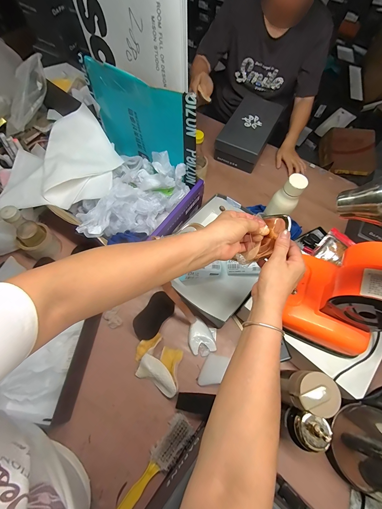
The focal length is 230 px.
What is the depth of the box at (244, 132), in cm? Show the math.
Edges: (262, 98), (229, 165)
Real size ~ 28.7 cm
Size in pixels = sqrt((262 - 229)**2 + (165 - 98)**2) = 75 px
Distance from the camera = focal length * real size / size in pixels = 230 * 28.7 / 75 = 88.0 cm
